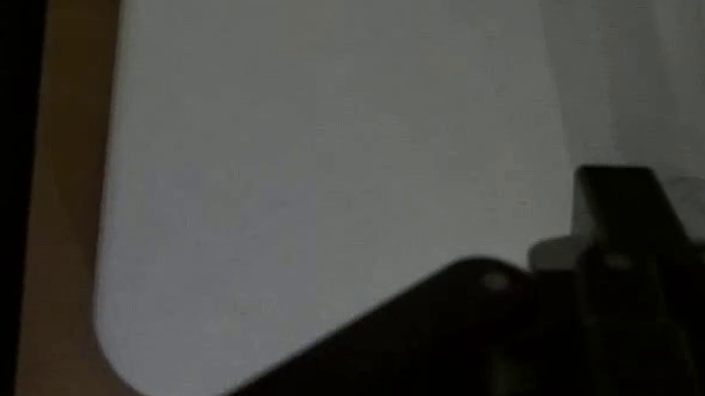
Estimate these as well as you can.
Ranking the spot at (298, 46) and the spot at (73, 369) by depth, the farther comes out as the spot at (73, 369).
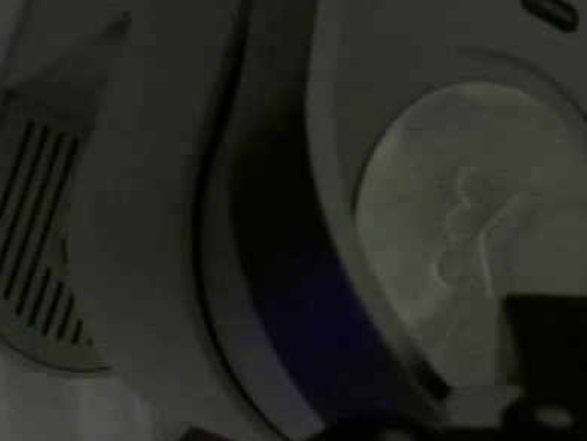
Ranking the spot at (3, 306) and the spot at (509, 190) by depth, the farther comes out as the spot at (3, 306).
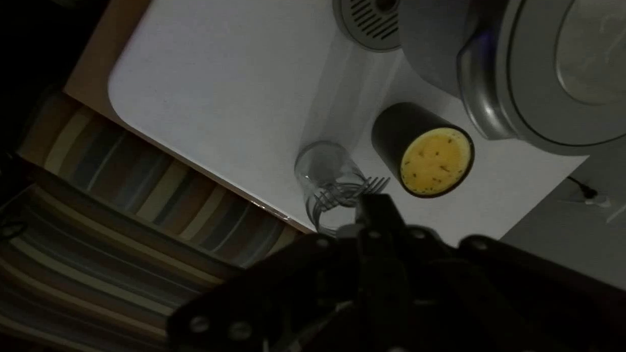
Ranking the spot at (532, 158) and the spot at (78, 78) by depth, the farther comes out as the spot at (532, 158).
